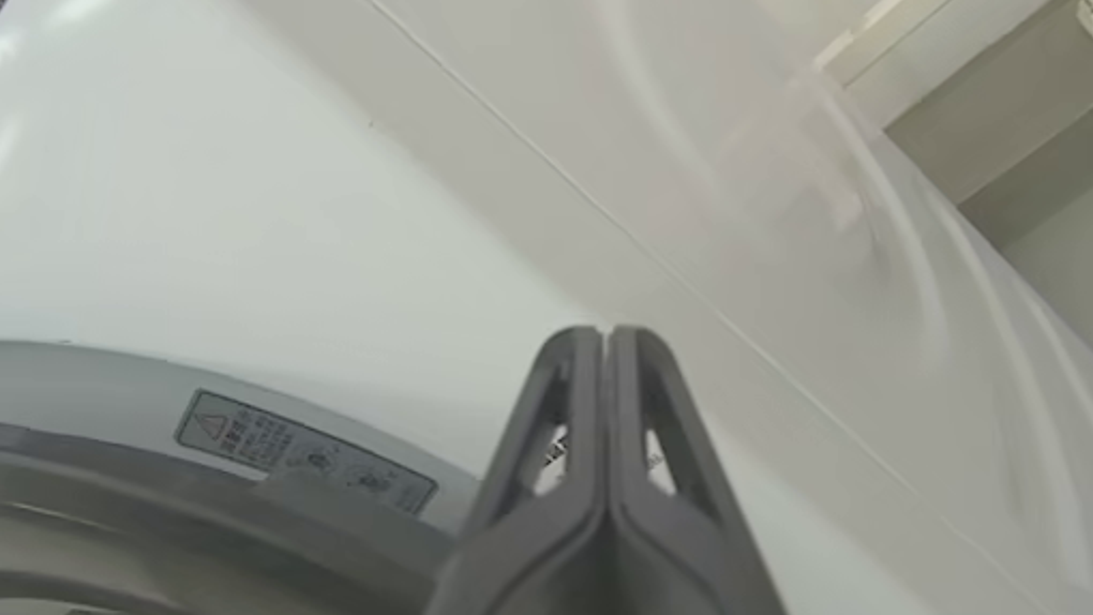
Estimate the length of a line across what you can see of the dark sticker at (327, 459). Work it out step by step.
Actual size: about 7.2 cm
Opposite edges: (186, 415), (431, 492)
Size in pixels = sqrt((431 - 186)^2 + (492 - 415)^2) = 257 px
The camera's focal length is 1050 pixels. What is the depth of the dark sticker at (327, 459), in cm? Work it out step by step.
Depth = focal length * actual size / size in pixels = 1050 * 7.2 / 257 = 29.4 cm
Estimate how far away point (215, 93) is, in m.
0.241
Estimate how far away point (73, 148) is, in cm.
25.5
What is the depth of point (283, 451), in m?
0.293
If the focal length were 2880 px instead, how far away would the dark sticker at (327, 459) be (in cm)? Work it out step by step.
Depth = focal length * actual size / size in pixels = 2880 * 7.2 / 257 = 80.7 cm
